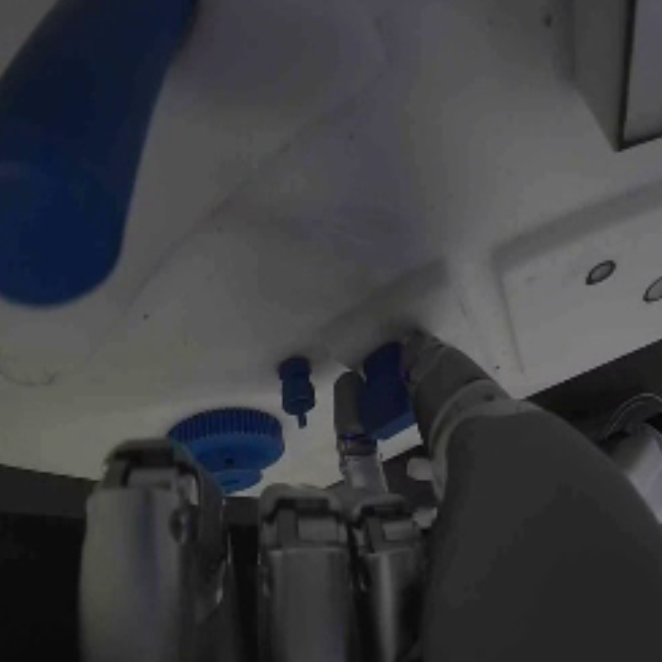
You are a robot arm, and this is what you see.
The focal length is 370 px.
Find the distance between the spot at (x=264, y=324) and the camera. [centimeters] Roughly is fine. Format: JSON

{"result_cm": 13}

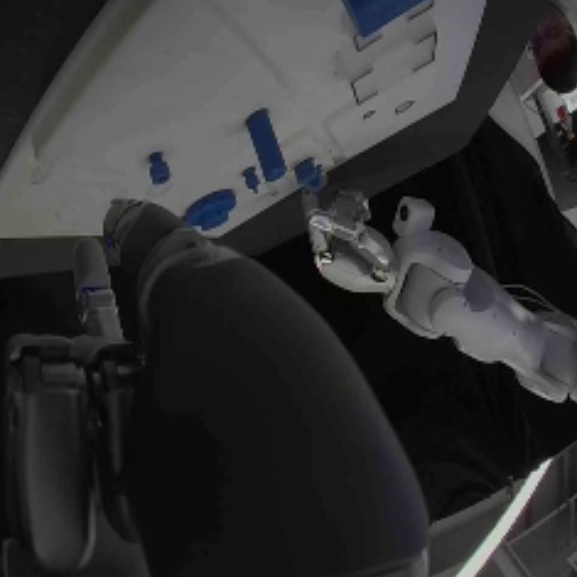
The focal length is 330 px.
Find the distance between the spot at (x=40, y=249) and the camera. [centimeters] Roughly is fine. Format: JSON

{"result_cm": 26}

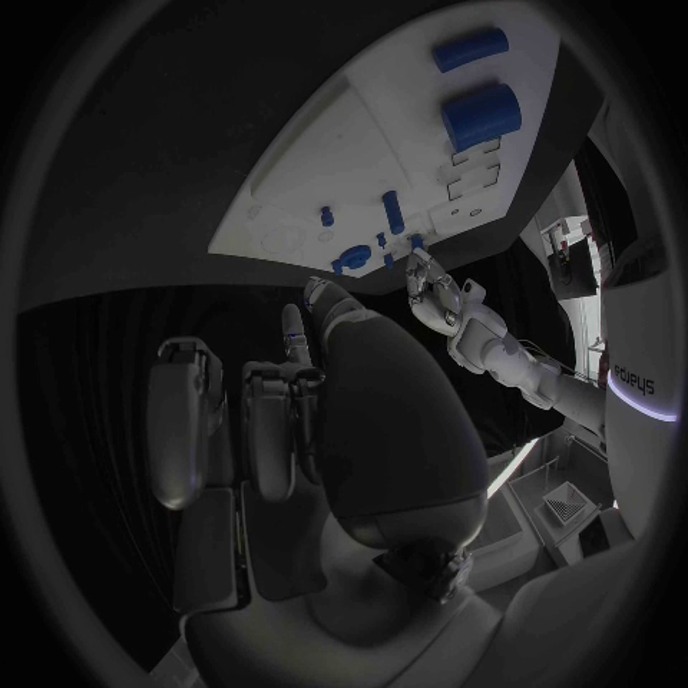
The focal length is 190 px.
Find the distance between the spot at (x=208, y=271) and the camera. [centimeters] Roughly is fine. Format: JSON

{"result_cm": 25}

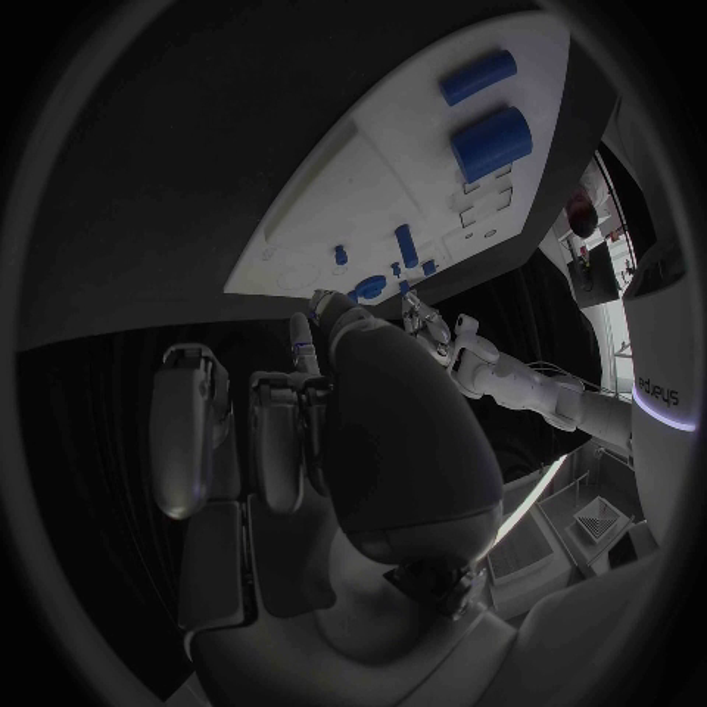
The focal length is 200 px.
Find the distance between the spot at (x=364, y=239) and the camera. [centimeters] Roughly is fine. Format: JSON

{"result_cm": 20}

